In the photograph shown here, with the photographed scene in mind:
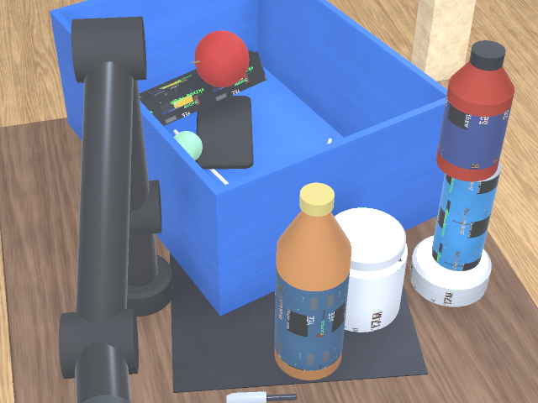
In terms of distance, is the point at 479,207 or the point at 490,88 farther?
the point at 479,207

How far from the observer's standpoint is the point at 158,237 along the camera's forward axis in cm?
107.4

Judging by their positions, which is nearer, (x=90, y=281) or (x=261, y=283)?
(x=90, y=281)

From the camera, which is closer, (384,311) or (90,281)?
(90,281)

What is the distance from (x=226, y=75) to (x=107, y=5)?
17.3 cm

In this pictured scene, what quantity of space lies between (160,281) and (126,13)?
38.7cm

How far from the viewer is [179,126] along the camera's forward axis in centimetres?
123.0

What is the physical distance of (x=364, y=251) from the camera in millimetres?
910

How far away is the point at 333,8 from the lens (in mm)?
1134

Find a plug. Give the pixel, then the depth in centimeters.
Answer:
(258,397), 89.4 centimeters

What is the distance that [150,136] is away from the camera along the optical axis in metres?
0.973

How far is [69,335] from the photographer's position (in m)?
0.719

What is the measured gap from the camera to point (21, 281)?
1.022 m

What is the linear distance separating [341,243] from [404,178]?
0.729 ft

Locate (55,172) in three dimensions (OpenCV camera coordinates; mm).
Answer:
(-266, -36, 1163)

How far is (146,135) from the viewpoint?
98.2 cm

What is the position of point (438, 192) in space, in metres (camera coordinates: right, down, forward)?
(0.197, -0.010, 1.080)

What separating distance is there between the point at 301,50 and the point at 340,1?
196.6 cm
